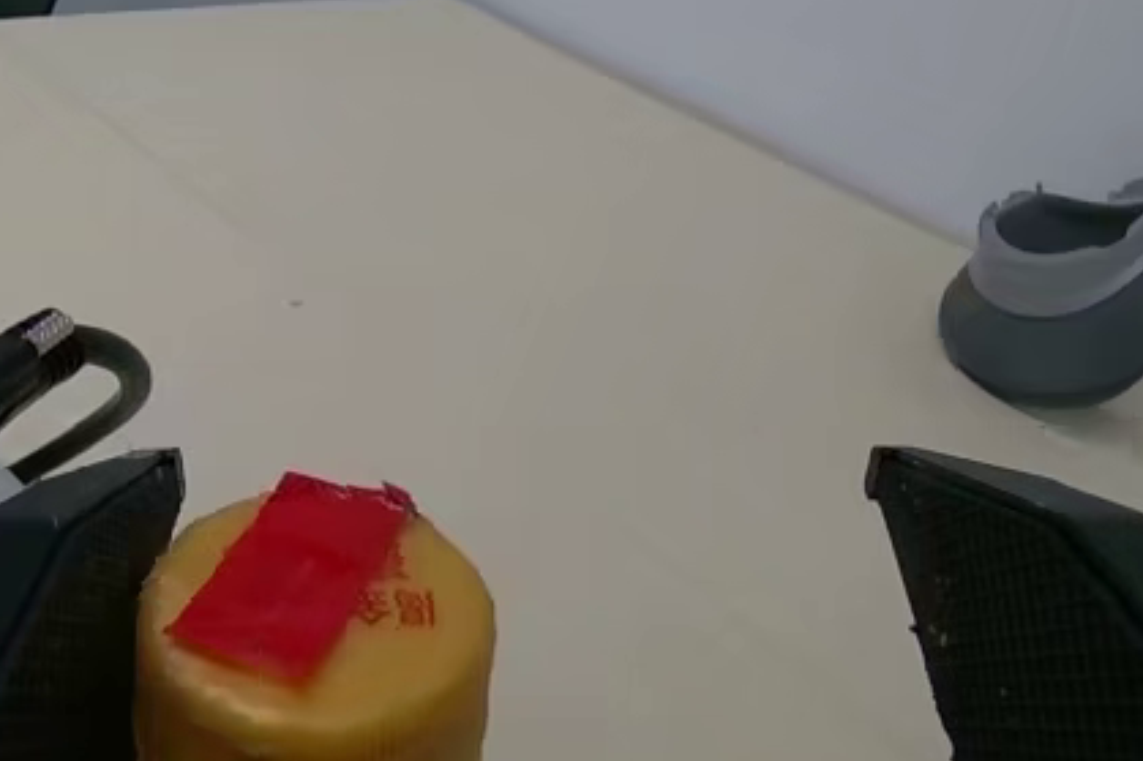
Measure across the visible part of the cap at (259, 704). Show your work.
Real size ≈ 2.8 cm
Endpoints: (137, 692), (485, 726)
Size in the image = √((485 − 137)² + (726 − 692)²) = 350 px
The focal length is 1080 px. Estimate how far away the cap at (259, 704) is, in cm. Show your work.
Depth = focal length × real size / size in the image = 1080 × 2.8 / 350 = 8.6 cm
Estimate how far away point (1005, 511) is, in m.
0.081
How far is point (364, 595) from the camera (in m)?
0.087
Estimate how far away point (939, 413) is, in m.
0.451
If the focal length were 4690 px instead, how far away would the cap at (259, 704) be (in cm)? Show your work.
Depth = focal length × real size / size in the image = 4690 × 2.8 / 350 = 37.5 cm
